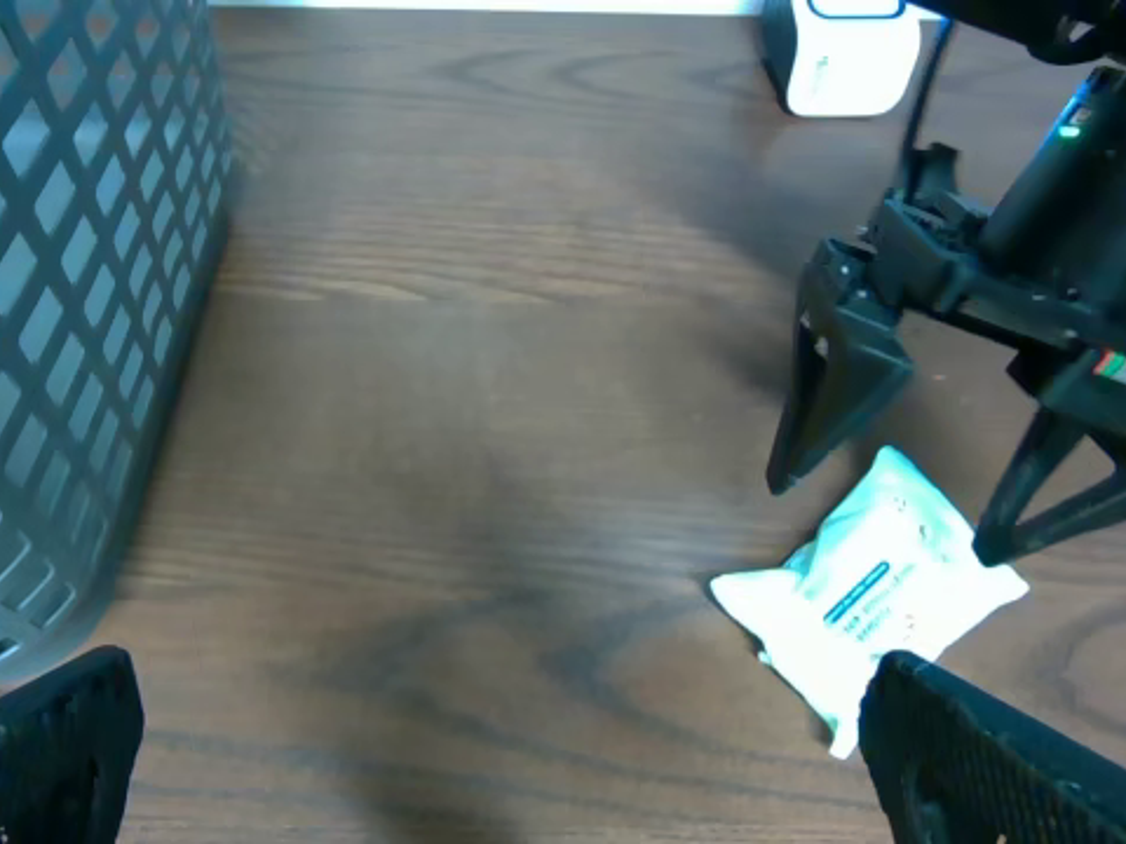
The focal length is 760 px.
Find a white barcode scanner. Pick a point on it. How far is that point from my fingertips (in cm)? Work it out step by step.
Where the fingertips would meet: at (489, 692), depth ~ 9.5 cm
White barcode scanner: at (836, 43), depth ~ 51.7 cm
Forward = object depth - fingertip depth = 51.7 - 9.5 = 42.2 cm
Right of the fingertips ~ 23.3 cm
Down from the fingertips ~ -29.4 cm
Distance = sqrt(forward**2 + right**2 + down**2) = sqrt(42.2**2 + 23.3**2 + (-29.4)**2) = 56.5 cm
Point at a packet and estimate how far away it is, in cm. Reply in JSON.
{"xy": [883, 587], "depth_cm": 32.8}
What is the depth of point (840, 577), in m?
0.329
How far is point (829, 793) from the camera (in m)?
0.303
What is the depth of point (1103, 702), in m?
0.325
